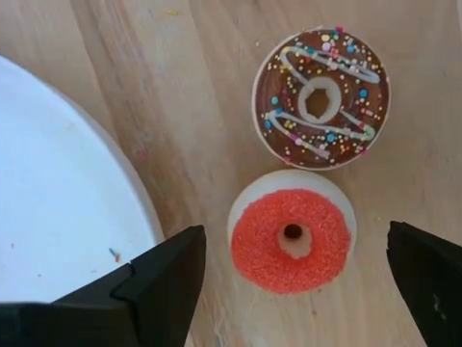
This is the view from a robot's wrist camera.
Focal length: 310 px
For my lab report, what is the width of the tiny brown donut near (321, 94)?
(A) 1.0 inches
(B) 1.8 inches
(B) 1.8 inches

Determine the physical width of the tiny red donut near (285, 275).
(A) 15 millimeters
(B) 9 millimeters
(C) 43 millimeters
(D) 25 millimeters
(C) 43 millimeters

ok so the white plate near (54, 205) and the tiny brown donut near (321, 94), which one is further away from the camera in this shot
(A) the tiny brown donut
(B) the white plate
(B) the white plate

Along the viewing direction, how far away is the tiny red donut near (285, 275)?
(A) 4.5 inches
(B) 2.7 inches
(A) 4.5 inches

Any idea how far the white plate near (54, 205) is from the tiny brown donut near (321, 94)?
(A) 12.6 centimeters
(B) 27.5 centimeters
(A) 12.6 centimeters

